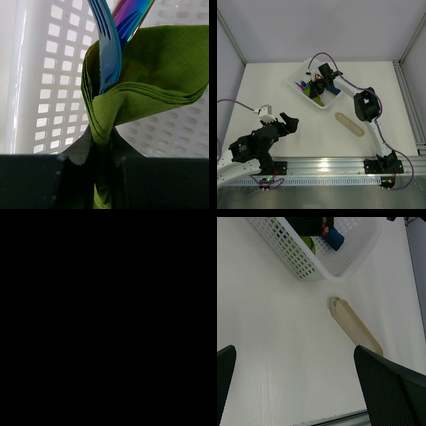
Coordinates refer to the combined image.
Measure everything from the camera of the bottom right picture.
The distance from the camera to the blue roll located at (335, 239) is 47.4 centimeters.
The side of the gripper that the blue roll located at (335, 239) is on is the right.
